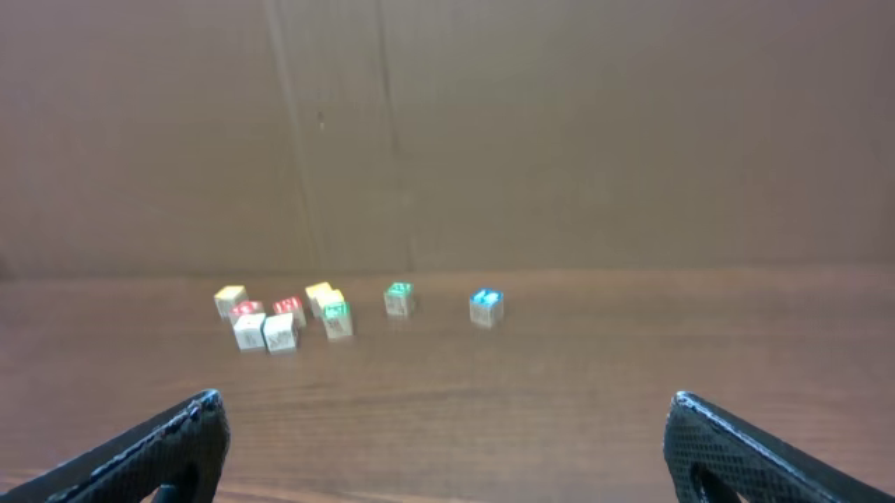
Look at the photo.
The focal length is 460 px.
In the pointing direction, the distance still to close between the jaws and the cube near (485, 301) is 374 millimetres.
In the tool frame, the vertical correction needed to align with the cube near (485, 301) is 196 millimetres down.
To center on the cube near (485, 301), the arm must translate right.
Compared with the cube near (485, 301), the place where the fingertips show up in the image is lower.
